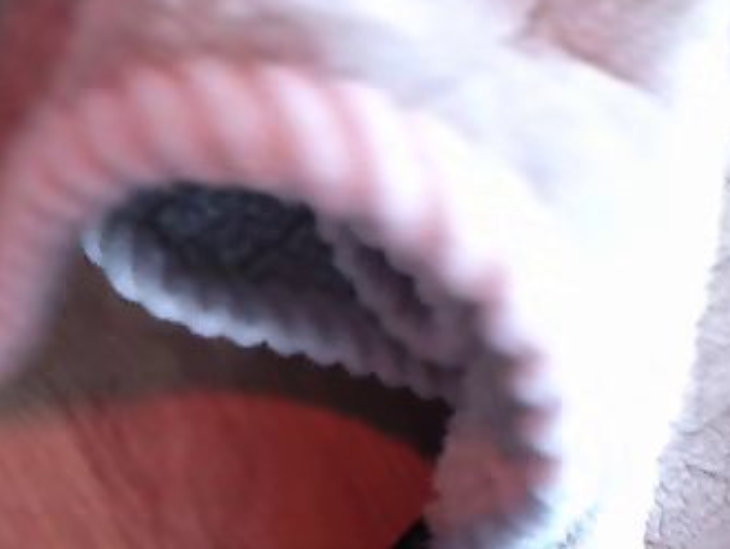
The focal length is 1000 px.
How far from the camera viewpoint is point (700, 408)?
160mm

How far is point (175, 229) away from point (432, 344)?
3.9 centimetres

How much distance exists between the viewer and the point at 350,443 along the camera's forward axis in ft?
0.507

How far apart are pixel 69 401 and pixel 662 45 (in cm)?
9.2

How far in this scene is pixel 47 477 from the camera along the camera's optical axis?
0.141 meters

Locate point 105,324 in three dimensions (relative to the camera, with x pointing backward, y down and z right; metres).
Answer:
(-0.148, 0.007, -0.037)

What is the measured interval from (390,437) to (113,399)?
0.138ft

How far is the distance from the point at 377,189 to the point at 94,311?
77 millimetres

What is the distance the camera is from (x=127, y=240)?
137 mm

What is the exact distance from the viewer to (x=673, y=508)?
0.154m

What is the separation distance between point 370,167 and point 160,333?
0.076m

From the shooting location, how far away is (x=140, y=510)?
0.143 metres

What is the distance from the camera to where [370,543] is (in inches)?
5.97

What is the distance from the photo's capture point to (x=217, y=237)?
142mm

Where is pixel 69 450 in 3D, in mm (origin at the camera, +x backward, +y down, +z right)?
(-143, 25, -41)

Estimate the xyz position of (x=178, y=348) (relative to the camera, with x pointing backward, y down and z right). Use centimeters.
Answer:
(-15.0, 1.1, -2.8)

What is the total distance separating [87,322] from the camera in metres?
0.147
